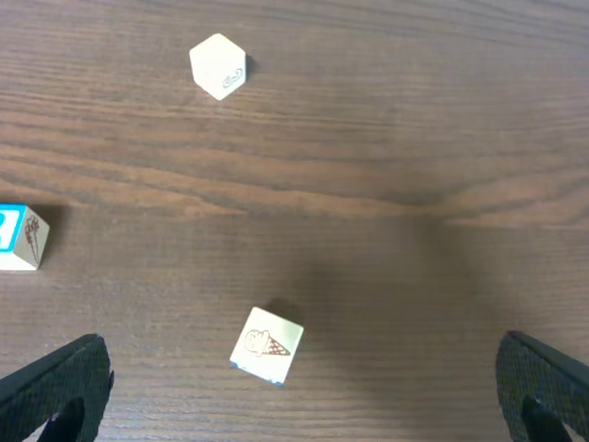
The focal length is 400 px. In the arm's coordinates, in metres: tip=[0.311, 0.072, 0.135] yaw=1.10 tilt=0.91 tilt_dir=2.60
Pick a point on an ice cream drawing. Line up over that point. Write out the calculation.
Ice cream drawing: at (260, 344)
Going straight down, the gripper lands at: (276, 400)
Offset right in the picture ≈ -0.010 m
Offset up in the picture ≈ 0.025 m
Picture right, in the arm's axes = (cos(yaw), sin(yaw)) = (cos(1.10), sin(1.10)) = (0.454, 0.891)
Picture up, in the arm's axes = (-sin(yaw), cos(yaw)) = (-0.891, 0.454)
Move = offset right × picture right + offset up × picture up = -0.010 × (0.454, 0.891) + 0.025 × (-0.891, 0.454) = (-0.027, 0.002) m
Target = tip + move = (0.311, 0.072) + (-0.027, 0.002) = (0.284, 0.074) m
Length of the move = √((-0.027)² + 0.002²) = 0.027 m
Lined up before the move (within 0.02 m)? 0.027 ≥ 0.02, so no
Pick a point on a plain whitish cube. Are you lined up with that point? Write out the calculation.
Plain whitish cube: at (217, 57)
Going straight down, the gripper lands at: (276, 400)
Offset right in the picture ≈ -0.051 m
Offset up in the picture ≈ 0.225 m
Picture right, in the arm's axes = (cos(yaw), sin(yaw)) = (cos(1.10), sin(1.10)) = (0.454, 0.891)
Picture up, in the arm's axes = (-sin(yaw), cos(yaw)) = (-0.891, 0.454)
Move = offset right × picture right + offset up × picture up = -0.051 × (0.454, 0.891) + 0.225 × (-0.891, 0.454) = (-0.224, 0.057) m
Target = tip + move = (0.311, 0.072) + (-0.224, 0.057) = (0.087, 0.129) m
Length of the move = √((-0.224)² + 0.057²) = 0.231 m
Lined up (within 0.02 m)? 0.231 ≥ 0.02, so no
